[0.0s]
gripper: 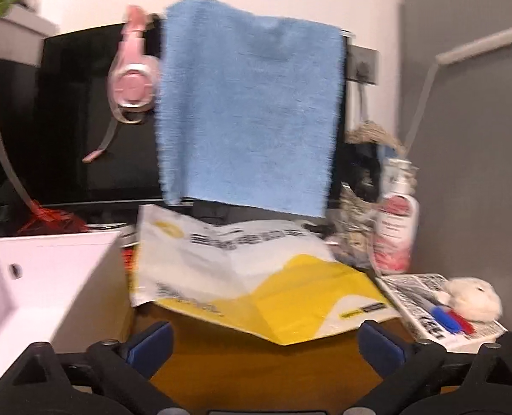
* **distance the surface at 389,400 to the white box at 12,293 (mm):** 481
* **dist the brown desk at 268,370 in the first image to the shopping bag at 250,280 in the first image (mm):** 142
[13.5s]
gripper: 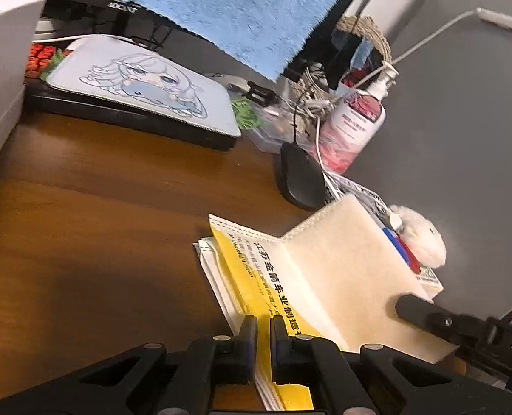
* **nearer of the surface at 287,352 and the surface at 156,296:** surface at 287,352
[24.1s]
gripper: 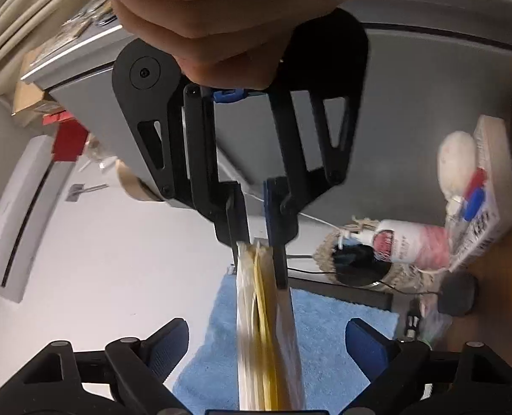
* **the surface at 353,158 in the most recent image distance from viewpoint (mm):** 459
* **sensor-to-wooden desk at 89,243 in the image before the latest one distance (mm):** 175
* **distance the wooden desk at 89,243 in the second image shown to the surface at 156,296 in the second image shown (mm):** 54
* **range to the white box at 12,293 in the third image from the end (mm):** 343
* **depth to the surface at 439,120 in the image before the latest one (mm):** 412
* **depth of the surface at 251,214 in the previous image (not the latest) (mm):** 292
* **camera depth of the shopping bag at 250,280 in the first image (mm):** 413
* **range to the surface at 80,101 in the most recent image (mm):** 481
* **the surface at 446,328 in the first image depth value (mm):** 301
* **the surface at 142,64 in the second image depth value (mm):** 358
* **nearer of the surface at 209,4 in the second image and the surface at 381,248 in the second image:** surface at 381,248 in the second image
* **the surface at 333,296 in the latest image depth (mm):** 584
